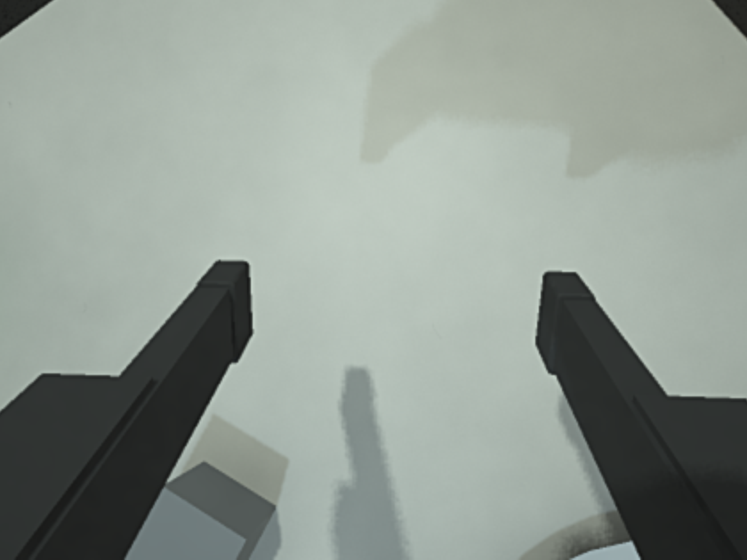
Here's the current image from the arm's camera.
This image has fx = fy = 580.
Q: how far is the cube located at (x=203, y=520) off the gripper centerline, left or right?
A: It's 0.070 m to the left.
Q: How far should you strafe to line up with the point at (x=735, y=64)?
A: 0.144 m to the right, more or less.
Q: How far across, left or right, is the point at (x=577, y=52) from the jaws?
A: 0.079 m to the right, more or less.
